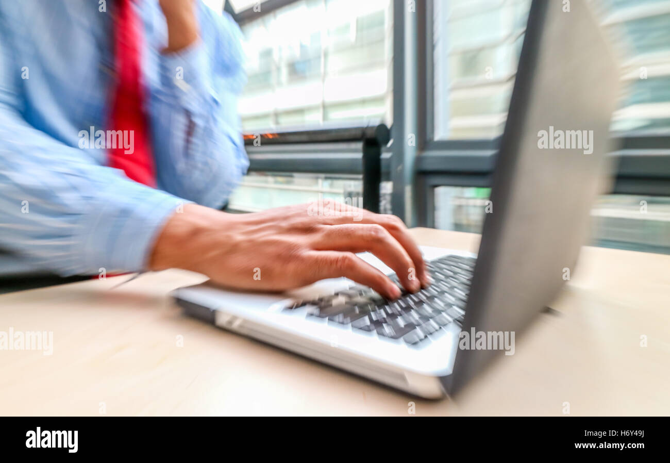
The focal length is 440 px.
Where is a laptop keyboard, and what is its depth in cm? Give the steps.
Position in the image: (402, 310)
Endpoints: (285, 310), (469, 291)
Span in pixels = √((469 − 285)² + (310 − 291)²) = 185 px
Actual span ≈ 13.3 cm
Depth = focal length × actual span / span in pixels = 440 × 13.3 / 185 = 31.6 cm
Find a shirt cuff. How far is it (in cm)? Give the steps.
Position in the image: (124, 229)
Endpoints: (84, 263), (170, 194)
Span in pixels = √((170 − 84)² + (263 − 194)²) = 110 px
Actual span ≈ 10.0 cm
Depth = focal length × actual span / span in pixels = 440 × 10.0 / 110 = 40.0 cm
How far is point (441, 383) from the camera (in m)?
0.228
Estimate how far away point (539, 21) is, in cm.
21.5
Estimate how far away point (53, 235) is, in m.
0.402
